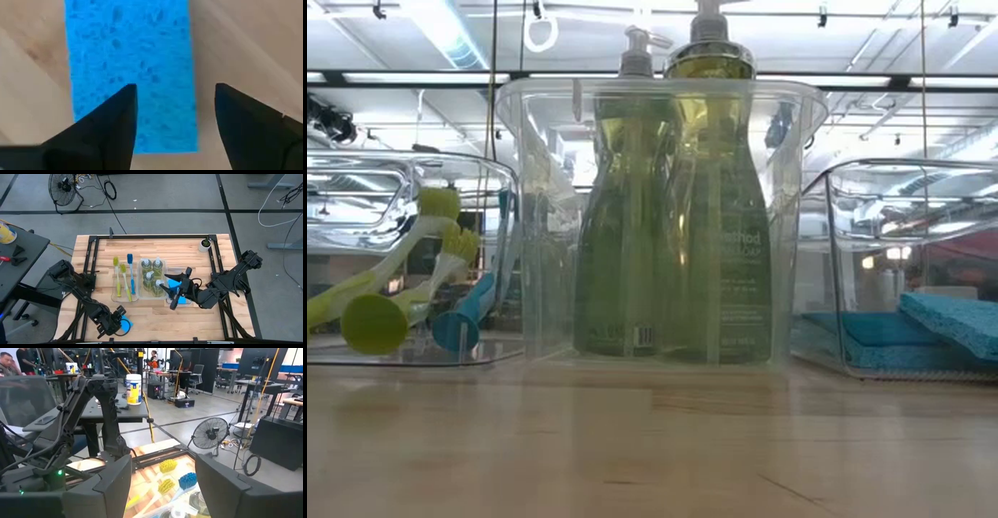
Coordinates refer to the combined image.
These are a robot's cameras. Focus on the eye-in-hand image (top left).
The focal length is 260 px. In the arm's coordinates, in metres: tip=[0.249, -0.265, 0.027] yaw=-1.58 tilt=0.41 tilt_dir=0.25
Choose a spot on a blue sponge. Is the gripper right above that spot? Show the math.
Blue sponge: pixel (130, 35)
Going straight down, the gripper lands at: (179, 93)
Gap right in the image: about -0.023 m
Gap up in the image: about 0.029 m
Image right, in the arm's axes = (cos(yaw), sin(yaw)) = (cos(-1.58), sin(-1.58)) = (-0.009, -1.000)
Image up, in the arm's axes = (-sin(yaw), cos(yaw)) = (1.000, -0.009)
Move = gap right * image right + gap up * image up = -0.023 * (-0.009, -1.000) + 0.029 * (1.000, -0.009) = (0.029, 0.023) m
New position = tip + move = (0.249, -0.265) + (0.029, 0.023) = (0.278, -0.242) m
Distance to move = sqrt(0.029^2 + 0.023^2) = 0.037 m
Lined up (within 0.02 m)? 0.037 >= 0.02, so no
